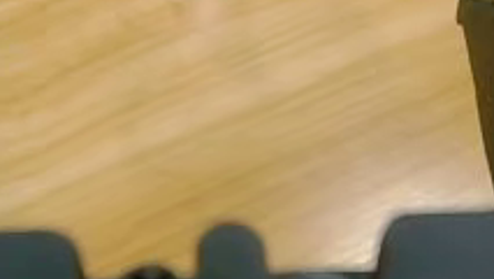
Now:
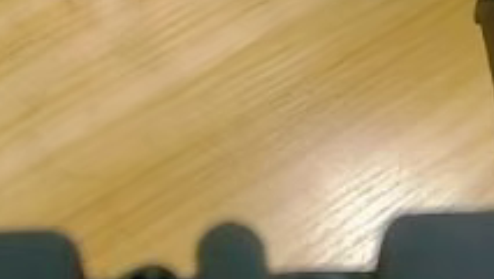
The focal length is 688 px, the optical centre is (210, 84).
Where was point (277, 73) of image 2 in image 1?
[375, 97]
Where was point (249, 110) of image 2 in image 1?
[343, 130]
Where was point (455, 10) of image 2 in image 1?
out of view
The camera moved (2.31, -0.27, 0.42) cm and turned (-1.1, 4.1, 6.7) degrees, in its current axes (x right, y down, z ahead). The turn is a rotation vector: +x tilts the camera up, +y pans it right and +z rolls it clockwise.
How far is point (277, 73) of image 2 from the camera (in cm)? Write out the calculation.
Match in image 1: (375, 97)
Lens distortion: small
Corrected for the turn = (375, 97) rotated by (1.1, -4.1, -6.7) degrees = (323, 68)
Shift in x = 323 - 277 = 46 px
Pixels from centre = 323 - 210 = 113 px
Depth = (focal length × move right - pixels from centre × move ahead) / shift = (688 × 2.31 - 113 × 0.42) / 46 = (1589.28 - 47.46) / 46 = 1541.82 / 46 = 33.5 cm
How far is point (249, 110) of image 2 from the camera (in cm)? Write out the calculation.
Match in image 1: (343, 130)
Lens distortion: small
Corrected for the turn = (343, 130) rotated by (1.1, -4.1, -6.7) degrees = (296, 104)
Shift in x = 296 - 249 = 47 px
Pixels from centre = 296 - 210 = 86 px
Depth = (focal length × move right - pixels from centre × move ahead) / shift = (688 × 2.31 - 86 × 0.42) / 47 = (1589.28 - 36.12) / 47 = 1553.16 / 47 = 33.0 cm
